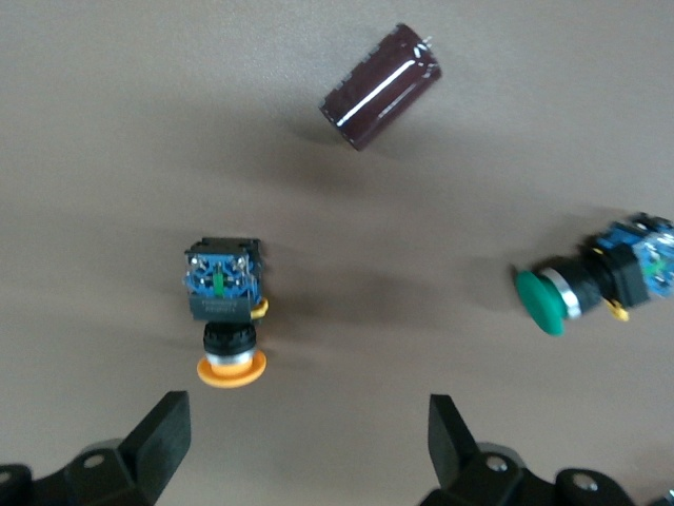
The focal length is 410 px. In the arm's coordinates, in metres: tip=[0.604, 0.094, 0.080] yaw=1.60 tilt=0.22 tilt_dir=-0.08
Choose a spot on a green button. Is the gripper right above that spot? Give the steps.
Green button: at (594, 287)
Spot straight below the gripper: (323, 307)
Error right in the image ≈ 0.142 m
Error up in the image ≈ 0.026 m
Image right, in the arm's axes = (cos(yaw), sin(yaw)) = (cos(1.60), sin(1.60)) = (-0.029, 1.000)
Image up, in the arm's axes = (-sin(yaw), cos(yaw)) = (-1.000, -0.029)
Move = error right × image right + error up × image up = 0.142 × (-0.029, 1.000) + 0.026 × (-1.000, -0.029) = (-0.030, 0.141) m
New position = tip + move = (0.604, 0.094) + (-0.030, 0.141) = (0.574, 0.235) m
Distance to move = √((-0.030)² + 0.141²) = 0.144 m
Lined up (within 0.02 m)? 0.144 ≥ 0.02, so no
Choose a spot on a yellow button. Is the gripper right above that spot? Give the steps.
Yellow button: at (224, 313)
Spot straight below the gripper: (323, 307)
Error right in the image ≈ -0.051 m
Error up in the image ≈ 0.011 m
Image right, in the arm's axes = (cos(yaw), sin(yaw)) = (cos(1.60), sin(1.60)) = (-0.029, 1.000)
Image up, in the arm's axes = (-sin(yaw), cos(yaw)) = (-1.000, -0.029)
Move = error right × image right + error up × image up = -0.051 × (-0.029, 1.000) + 0.011 × (-1.000, -0.029) = (-0.010, -0.051) m
New position = tip + move = (0.604, 0.094) + (-0.010, -0.051) = (0.594, 0.043) m
Distance to move = √((-0.010)² + (-0.051)²) = 0.052 m
Lined up (within 0.02 m)? 0.052 ≥ 0.02, so no
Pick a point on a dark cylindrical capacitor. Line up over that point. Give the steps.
Dark cylindrical capacitor: at (381, 88)
Spot straight below the gripper: (323, 307)
Error right in the image ≈ 0.030 m
Error up in the image ≈ 0.121 m
Image right, in the arm's axes = (cos(yaw), sin(yaw)) = (cos(1.60), sin(1.60)) = (-0.029, 1.000)
Image up, in the arm's axes = (-sin(yaw), cos(yaw)) = (-1.000, -0.029)
Move = error right × image right + error up × image up = 0.030 × (-0.029, 1.000) + 0.121 × (-1.000, -0.029) = (-0.122, 0.026) m
New position = tip + move = (0.604, 0.094) + (-0.122, 0.026) = (0.482, 0.120) m
Distance to move = √((-0.122)² + 0.026²) = 0.125 m
Already lined up (within 0.02 m)? 0.125 ≥ 0.02, so no
